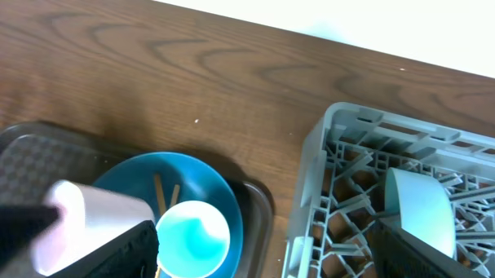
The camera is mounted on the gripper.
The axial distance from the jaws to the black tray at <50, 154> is 26 cm.
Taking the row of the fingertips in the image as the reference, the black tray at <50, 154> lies above it.
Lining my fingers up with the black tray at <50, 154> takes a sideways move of 30 cm left.
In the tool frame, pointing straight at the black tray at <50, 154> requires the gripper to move down.
